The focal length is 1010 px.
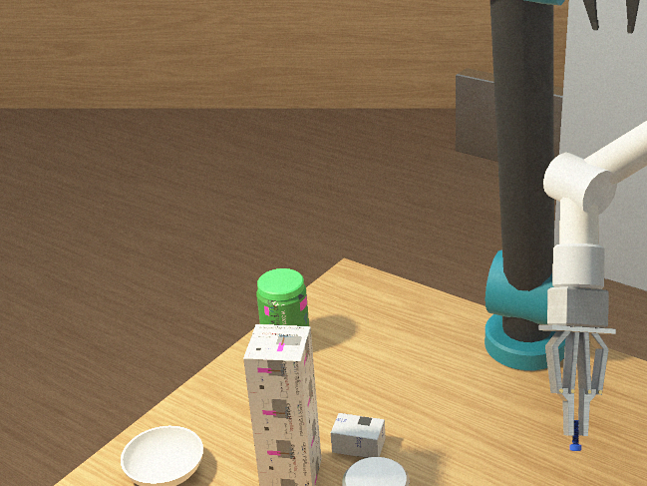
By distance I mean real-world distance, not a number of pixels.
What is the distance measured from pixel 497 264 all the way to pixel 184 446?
0.513m

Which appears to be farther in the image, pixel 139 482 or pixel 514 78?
pixel 139 482

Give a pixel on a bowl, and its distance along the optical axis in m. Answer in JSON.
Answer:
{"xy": [161, 457], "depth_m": 1.385}

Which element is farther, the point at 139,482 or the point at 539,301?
the point at 539,301

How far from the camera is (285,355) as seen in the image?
1.206m

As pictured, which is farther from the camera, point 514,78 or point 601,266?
point 514,78

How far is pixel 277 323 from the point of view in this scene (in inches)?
59.95

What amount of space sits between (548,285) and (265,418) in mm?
459

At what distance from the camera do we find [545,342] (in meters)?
1.497

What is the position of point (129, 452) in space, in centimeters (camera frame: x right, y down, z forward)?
(-26.0, 28.0, 136.6)

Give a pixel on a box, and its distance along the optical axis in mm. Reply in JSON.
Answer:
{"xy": [358, 435], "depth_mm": 1349}

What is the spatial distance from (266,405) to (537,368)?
0.460 meters

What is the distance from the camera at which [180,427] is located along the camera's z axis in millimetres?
1390

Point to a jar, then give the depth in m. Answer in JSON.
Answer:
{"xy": [282, 298], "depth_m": 1.503}

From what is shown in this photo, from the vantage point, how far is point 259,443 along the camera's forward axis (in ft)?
4.186

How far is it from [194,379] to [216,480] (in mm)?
220

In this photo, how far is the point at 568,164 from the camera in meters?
1.125

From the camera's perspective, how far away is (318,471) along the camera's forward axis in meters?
1.346

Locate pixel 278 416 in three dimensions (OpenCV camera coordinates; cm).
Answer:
(-5.5, 21.2, 124.7)

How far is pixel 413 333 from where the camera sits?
62.77 inches
